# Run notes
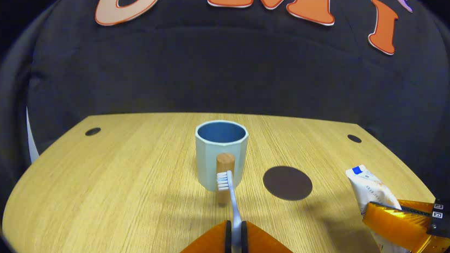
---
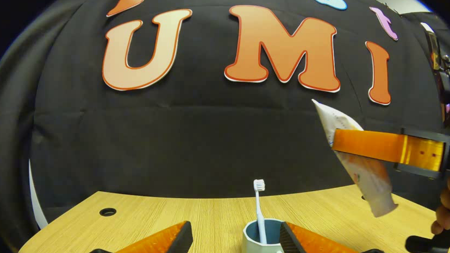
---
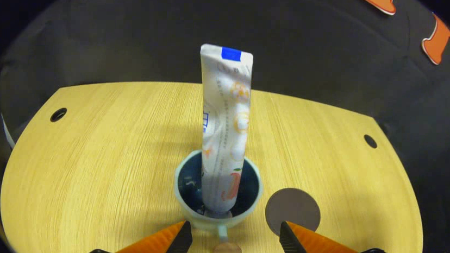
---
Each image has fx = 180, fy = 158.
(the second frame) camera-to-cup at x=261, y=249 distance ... 182 mm
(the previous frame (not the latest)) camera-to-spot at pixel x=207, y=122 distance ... 507 mm
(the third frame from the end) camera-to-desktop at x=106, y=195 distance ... 261 mm
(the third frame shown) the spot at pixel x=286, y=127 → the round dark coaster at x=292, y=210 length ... 225 mm
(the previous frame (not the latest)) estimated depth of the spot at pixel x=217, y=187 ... 539 mm
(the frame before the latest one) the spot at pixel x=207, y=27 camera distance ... 463 mm
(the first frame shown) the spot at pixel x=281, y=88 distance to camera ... 539 mm
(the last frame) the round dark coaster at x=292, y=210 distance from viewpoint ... 241 mm
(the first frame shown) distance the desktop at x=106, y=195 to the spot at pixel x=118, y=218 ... 72 mm
